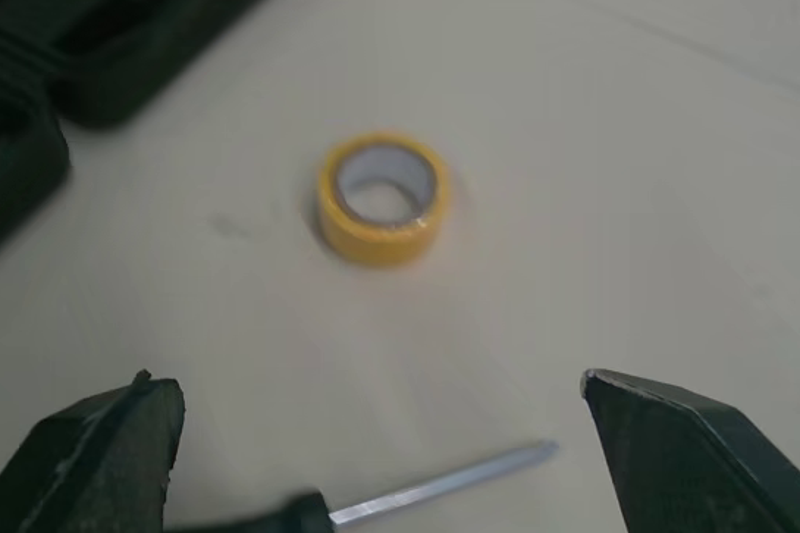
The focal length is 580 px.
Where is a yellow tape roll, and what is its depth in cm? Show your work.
Pixel: (382, 157)
Endpoints: (319, 199), (448, 199)
Size in the image = 448 − 319 = 129 px
Physical size ≈ 4.4 cm
Depth = focal length × physical size / size in the image = 580 × 4.4 / 129 = 19.8 cm
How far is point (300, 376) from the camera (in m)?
0.176
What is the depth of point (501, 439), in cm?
16.5
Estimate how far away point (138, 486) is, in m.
0.076
